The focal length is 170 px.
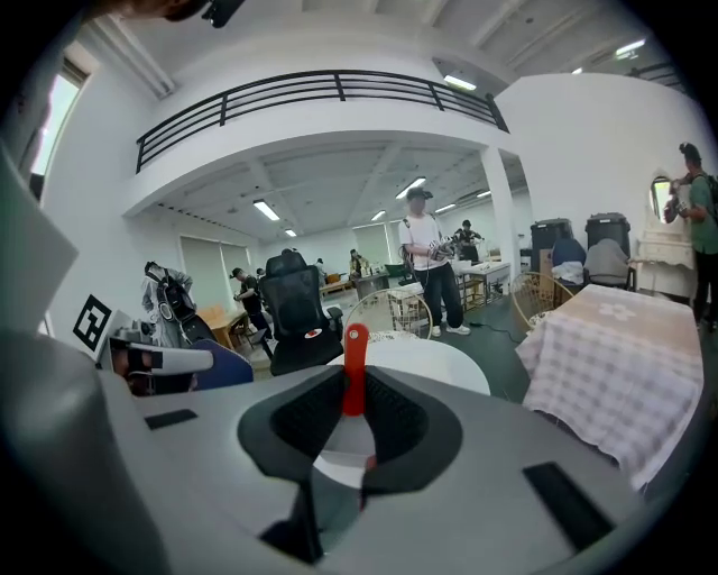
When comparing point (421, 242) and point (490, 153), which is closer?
point (421, 242)

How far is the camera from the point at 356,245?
17.572 ft

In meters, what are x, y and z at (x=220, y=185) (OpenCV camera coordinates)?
(-2.190, -1.560, 2.047)

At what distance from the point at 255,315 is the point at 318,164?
9.558ft

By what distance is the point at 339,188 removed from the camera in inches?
138.66

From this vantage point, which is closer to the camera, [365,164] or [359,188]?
[365,164]

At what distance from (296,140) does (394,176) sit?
2618mm

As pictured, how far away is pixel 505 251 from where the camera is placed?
7.126 feet

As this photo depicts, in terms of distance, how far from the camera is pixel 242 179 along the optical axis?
6.991ft

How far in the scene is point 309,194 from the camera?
3480mm

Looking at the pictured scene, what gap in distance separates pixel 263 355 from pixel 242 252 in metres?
4.31

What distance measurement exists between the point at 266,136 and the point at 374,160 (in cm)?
190.2

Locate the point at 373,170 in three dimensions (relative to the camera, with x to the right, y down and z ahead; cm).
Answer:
(31.3, -219.7, 292.4)

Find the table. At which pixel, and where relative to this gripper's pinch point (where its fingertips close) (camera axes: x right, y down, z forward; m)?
(432, 363), offset (0.181, 0.132, 0.243)

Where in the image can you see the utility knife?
(353, 365)

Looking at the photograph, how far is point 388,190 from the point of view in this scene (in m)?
4.18

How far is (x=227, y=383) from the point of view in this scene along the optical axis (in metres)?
0.57

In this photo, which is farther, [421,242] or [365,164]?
[365,164]

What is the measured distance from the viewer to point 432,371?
32.7cm
